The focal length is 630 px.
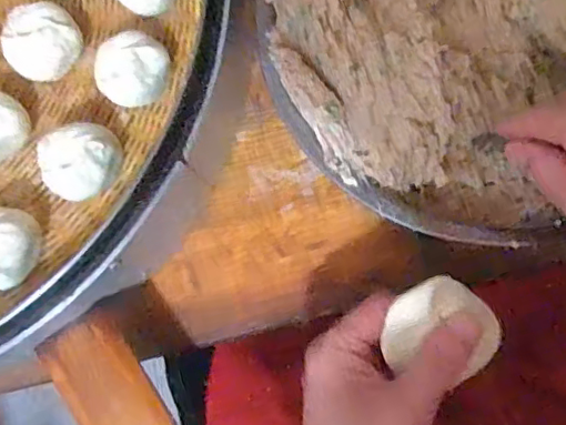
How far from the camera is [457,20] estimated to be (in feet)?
1.10

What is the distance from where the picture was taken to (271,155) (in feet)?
1.39

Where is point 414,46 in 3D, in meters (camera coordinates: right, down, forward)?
(0.066, -0.084, 0.312)

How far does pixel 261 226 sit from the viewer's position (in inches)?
16.48

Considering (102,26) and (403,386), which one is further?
(102,26)

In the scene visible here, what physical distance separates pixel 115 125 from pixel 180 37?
0.07 meters

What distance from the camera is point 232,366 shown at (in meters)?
0.54

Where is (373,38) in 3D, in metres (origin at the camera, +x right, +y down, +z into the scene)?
(0.046, -0.088, 0.314)

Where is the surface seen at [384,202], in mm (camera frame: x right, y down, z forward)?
(54, -6, 332)

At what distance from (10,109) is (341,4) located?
0.19 m

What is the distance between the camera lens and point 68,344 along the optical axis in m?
0.36

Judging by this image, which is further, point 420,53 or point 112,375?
point 112,375

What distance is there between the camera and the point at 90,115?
0.37 m

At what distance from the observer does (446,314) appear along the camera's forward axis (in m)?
0.32

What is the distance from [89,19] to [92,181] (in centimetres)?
11.4

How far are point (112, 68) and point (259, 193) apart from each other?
0.13 meters

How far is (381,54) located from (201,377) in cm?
33.1

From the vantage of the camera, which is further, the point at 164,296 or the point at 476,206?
the point at 164,296

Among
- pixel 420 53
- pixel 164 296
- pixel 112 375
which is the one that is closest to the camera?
pixel 420 53

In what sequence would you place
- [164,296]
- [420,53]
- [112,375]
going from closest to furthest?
[420,53]
[112,375]
[164,296]

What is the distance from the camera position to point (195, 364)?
53.6 cm

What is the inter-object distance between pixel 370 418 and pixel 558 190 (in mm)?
143

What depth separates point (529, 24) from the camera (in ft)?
1.12
